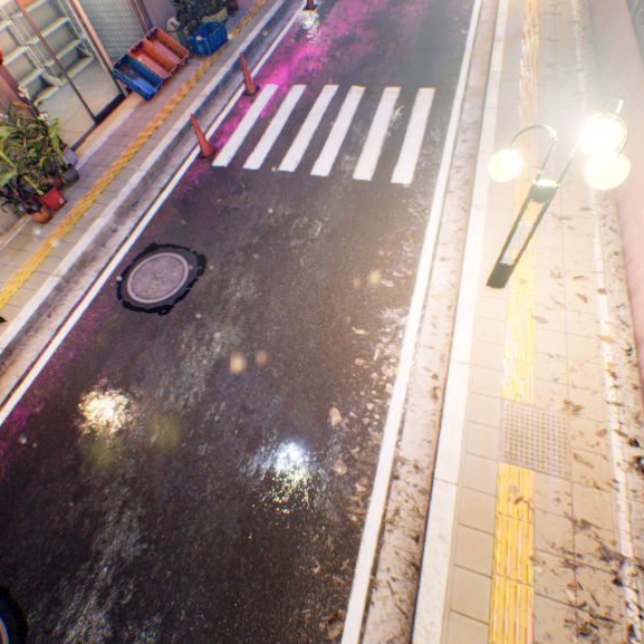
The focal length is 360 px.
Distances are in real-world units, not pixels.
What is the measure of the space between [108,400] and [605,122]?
20.7ft

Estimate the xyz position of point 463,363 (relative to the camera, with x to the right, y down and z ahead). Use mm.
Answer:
(1713, 498, 4376)

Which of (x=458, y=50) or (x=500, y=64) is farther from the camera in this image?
(x=458, y=50)

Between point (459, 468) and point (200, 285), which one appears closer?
point (459, 468)

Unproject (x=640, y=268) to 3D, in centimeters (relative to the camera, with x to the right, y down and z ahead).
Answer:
(384, -65, 438)

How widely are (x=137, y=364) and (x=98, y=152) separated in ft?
18.2

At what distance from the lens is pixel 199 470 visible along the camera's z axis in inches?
169

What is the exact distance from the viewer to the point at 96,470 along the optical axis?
14.5 feet

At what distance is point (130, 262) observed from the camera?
6.18m

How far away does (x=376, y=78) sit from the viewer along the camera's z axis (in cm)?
835

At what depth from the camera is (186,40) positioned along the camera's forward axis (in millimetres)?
9701

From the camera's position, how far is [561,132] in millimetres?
6319

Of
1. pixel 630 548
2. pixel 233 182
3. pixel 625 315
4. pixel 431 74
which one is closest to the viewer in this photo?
pixel 630 548

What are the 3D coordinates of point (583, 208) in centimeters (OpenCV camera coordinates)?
(391, -171, 539)

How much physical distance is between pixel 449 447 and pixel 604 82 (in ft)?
24.2

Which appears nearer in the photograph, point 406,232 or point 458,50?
point 406,232

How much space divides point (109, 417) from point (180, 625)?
2529 millimetres

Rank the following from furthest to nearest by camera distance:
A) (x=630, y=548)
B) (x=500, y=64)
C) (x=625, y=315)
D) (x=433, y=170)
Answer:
(x=500, y=64)
(x=433, y=170)
(x=625, y=315)
(x=630, y=548)

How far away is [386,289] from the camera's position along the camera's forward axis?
5.29 meters

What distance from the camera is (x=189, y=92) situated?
28.3ft

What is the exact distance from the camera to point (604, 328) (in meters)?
4.41

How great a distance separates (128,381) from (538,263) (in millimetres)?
5943

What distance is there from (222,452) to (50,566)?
214cm
